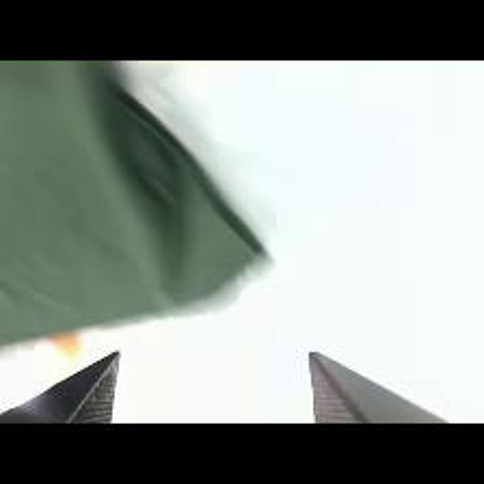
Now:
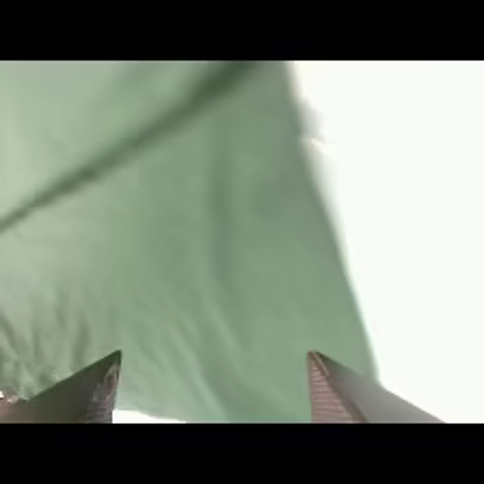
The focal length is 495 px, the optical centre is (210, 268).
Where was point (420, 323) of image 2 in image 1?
[342, 240]
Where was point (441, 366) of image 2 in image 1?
[366, 280]
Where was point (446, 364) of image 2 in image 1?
[370, 277]
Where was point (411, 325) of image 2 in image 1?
[334, 244]
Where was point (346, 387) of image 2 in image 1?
on the gripper
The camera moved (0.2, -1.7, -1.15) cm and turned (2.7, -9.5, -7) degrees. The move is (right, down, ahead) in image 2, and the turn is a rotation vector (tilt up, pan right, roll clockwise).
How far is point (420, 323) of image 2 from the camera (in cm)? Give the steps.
Match in image 1: (342, 240)
Lens distortion: small
Corrected for the turn = (342, 240) rotated by (-2.7, 9.5, 7) degrees = (436, 285)
Parallax in y = 285 - 323 = -38 px
Pixels from centre = 285 - 268 = 17 px
Depth = (focal length * move down - pixels from centre * move ahead) / parallax = (495 * (-1.7) - 17 * (-1.15)) / (-38) = (-841.5 - (-19.55)) / (-38) = -821.95 / (-38) = 21.6 cm
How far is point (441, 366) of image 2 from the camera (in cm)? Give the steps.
Match in image 1: (366, 280)
Lens distortion: small
Corrected for the turn = (366, 280) rotated by (-2.7, 9.5, 7) degrees = (458, 331)
Parallax in y = 331 - 366 = -35 px
Pixels from centre = 331 - 268 = 63 px
Depth = (focal length * move down - pixels from centre * move ahead) / parallax = (495 * (-1.7) - 63 * (-1.15)) / (-35) = (-841.5 - (-72.45)) / (-35) = -769.05 / (-35) = 22.0 cm
